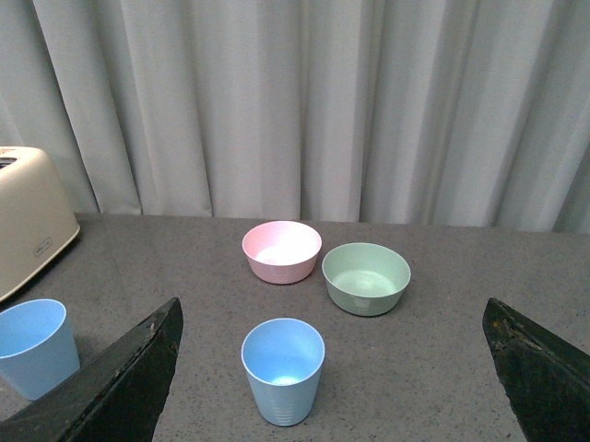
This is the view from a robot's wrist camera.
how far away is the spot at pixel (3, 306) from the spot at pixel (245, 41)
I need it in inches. approx. 19.9 inches
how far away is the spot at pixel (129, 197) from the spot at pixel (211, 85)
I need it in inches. approx. 10.7 inches
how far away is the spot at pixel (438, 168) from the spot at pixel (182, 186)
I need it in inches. approx. 18.7 inches
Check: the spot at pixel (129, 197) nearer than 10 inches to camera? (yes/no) no
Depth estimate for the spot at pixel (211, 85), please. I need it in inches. approx. 23.4 inches
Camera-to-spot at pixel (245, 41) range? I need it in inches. approx. 21.3 inches
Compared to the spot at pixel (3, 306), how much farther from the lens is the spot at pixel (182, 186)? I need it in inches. approx. 6.9 inches
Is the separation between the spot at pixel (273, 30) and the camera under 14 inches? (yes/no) no
